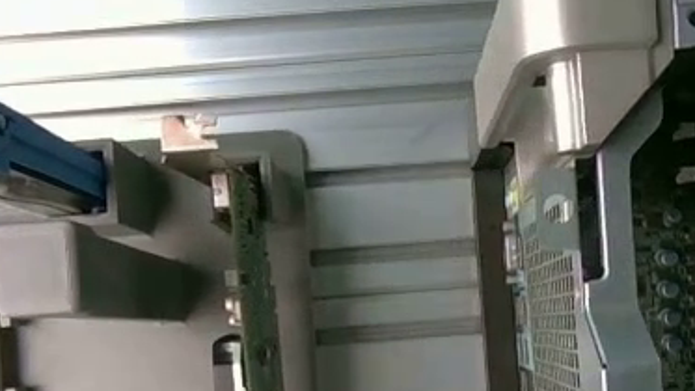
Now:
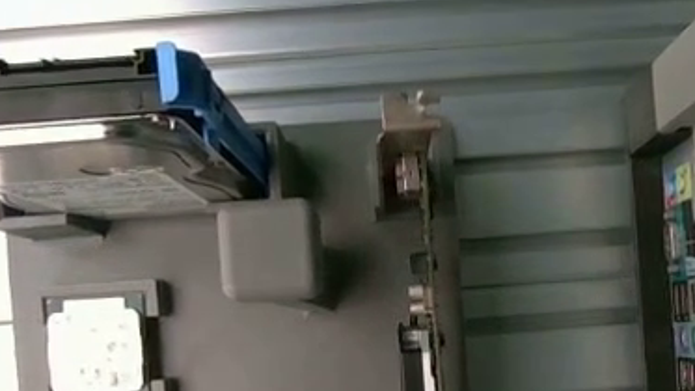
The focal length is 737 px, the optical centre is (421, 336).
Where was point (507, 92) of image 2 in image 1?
[358, 106]
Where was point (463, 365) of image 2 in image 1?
[312, 375]
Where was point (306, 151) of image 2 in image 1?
[156, 166]
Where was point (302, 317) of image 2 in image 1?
[154, 327]
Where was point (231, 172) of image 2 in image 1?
[53, 189]
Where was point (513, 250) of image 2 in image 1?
[370, 260]
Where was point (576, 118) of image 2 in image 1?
[426, 131]
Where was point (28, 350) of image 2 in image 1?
out of view
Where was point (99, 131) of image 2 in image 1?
out of view
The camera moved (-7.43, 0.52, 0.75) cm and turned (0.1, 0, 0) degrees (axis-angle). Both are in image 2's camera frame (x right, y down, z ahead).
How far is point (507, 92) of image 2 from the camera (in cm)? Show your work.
In image 1: (358, 106)
Lens distortion: small
Without the rotation = (358, 106) rotated by (-0.1, 0, 0) degrees = (358, 107)
Disparity in x = 358 - 507 = -149 px
Pixels from centre = 358 - 421 = -63 px
Depth = (focal length * move right - pixels from centre * move ahead) / disparity = (737 * (-7.43) - (-63) * 0.75) / (-149) = (-5475.91 - (-47.25)) / (-149) = -5428.66 / (-149) = 36.4 cm
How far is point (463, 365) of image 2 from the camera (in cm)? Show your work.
In image 1: (312, 375)
Lens distortion: small
Without the rotation = (312, 375) rotated by (-0.1, 0, 0) degrees = (312, 376)
Disparity in x = 312 - 463 = -151 px
Pixels from centre = 312 - 421 = -109 px
Depth = (focal length * move right - pixels from centre * move ahead) / disparity = (737 * (-7.43) - (-109) * 0.75) / (-151) = (-5475.91 - (-81.75)) / (-151) = -5394.16 / (-151) = 35.7 cm
